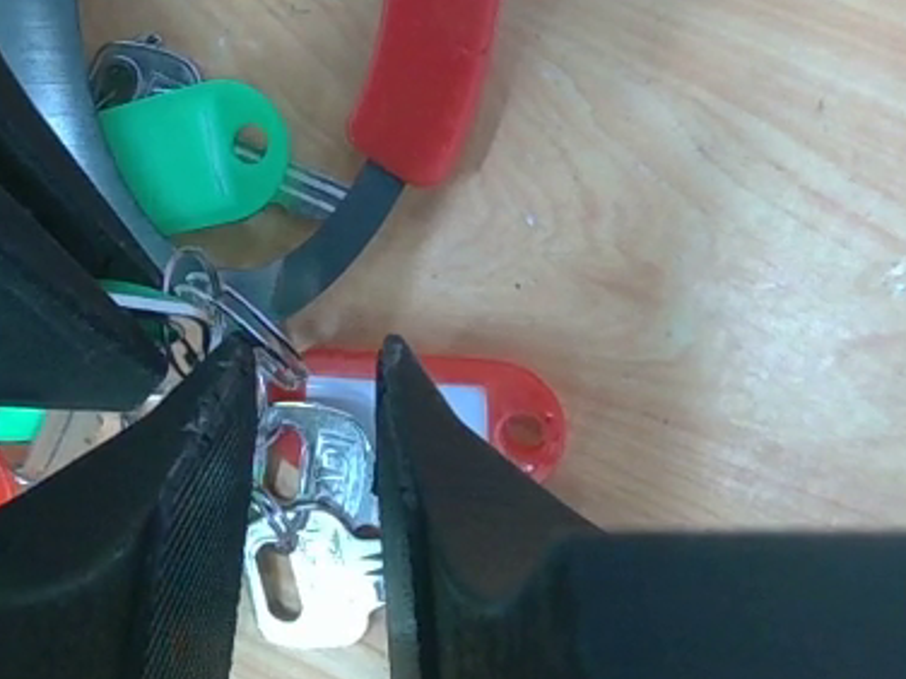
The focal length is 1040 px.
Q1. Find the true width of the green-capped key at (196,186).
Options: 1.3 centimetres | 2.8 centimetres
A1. 2.8 centimetres

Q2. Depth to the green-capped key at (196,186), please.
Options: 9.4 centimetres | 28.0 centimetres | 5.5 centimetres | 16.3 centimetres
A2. 16.3 centimetres

